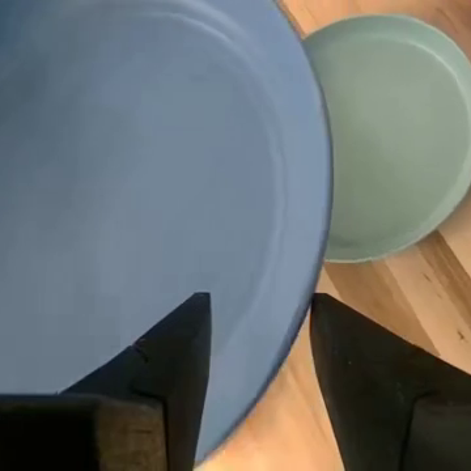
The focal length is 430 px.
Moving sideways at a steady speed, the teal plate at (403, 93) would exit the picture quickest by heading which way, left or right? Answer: Right.
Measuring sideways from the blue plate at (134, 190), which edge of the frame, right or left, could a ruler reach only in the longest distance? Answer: Right.
